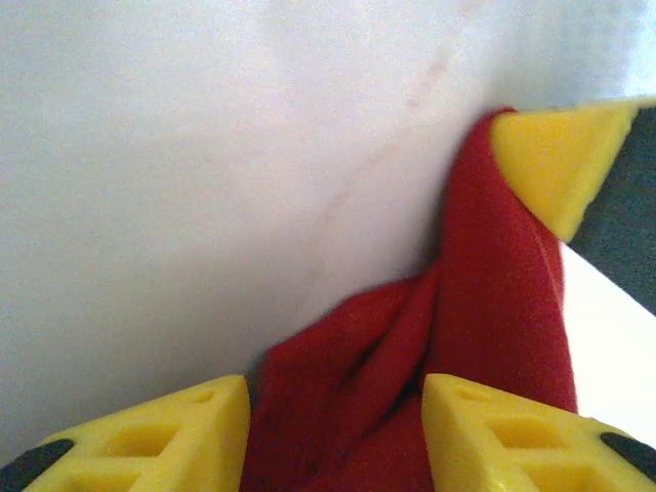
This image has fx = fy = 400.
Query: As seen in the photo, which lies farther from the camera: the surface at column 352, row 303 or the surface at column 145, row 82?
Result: The surface at column 352, row 303
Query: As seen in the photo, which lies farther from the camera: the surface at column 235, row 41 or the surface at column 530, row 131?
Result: The surface at column 530, row 131
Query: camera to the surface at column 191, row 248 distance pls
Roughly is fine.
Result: 88 millimetres
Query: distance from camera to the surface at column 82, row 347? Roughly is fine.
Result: 82 millimetres
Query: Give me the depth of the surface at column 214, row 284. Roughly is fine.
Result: 95 millimetres
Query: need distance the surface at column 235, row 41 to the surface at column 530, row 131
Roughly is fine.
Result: 83 millimetres
